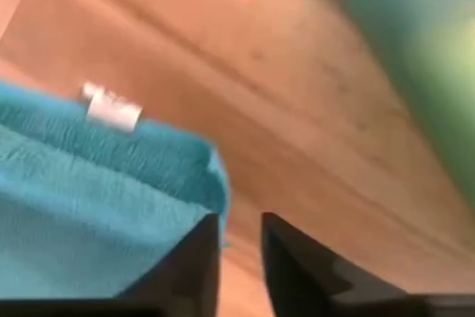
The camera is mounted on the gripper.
the small white label near (111, 108) z-depth: 14.5cm.
breadth of the small white label near (111, 108): 1.3cm.
the small white label near (111, 108) real-world length: 2.6cm.
